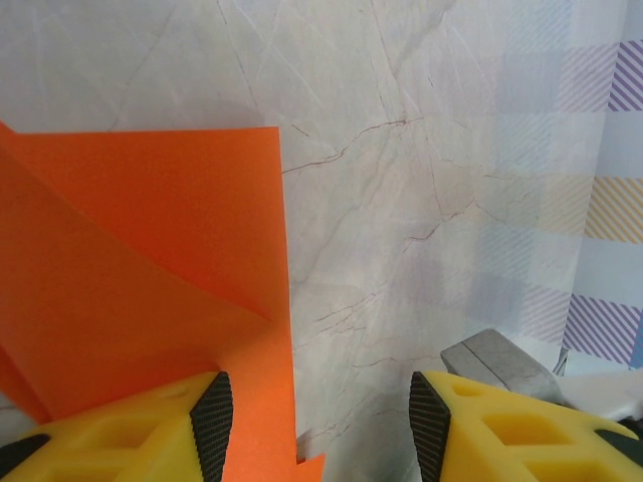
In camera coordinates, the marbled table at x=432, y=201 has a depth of 16.7 cm.
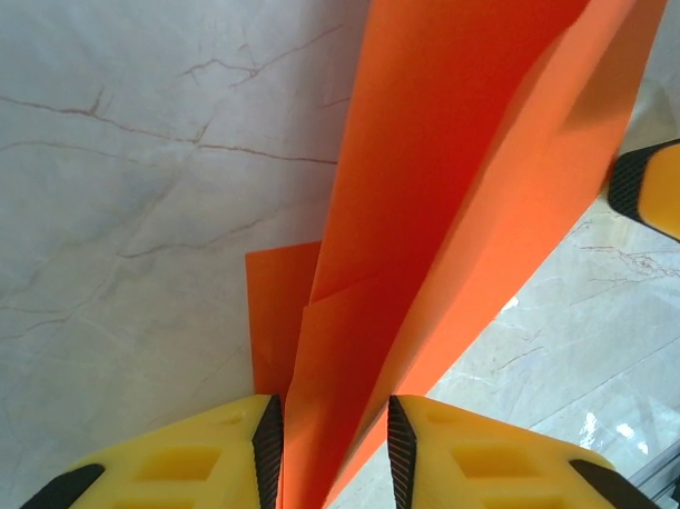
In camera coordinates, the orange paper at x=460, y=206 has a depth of 9.4 cm.
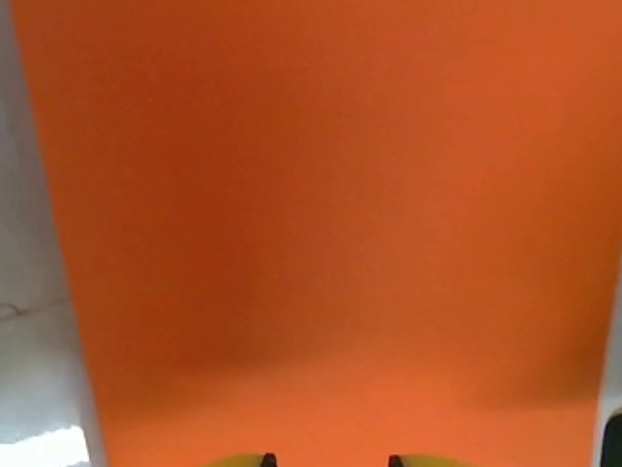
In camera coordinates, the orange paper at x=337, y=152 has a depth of 11.8 cm.
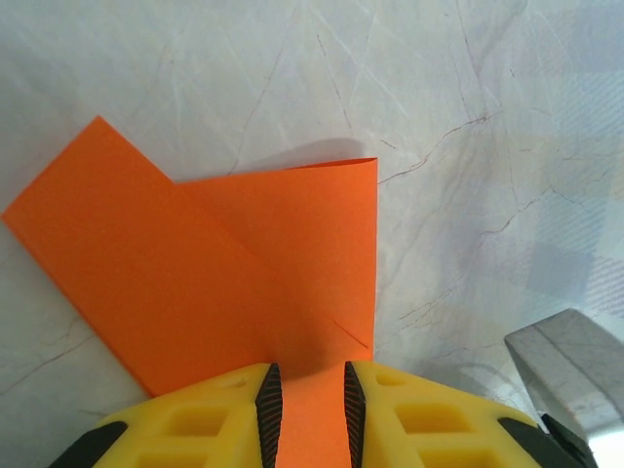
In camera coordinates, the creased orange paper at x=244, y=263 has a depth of 7.8 cm.
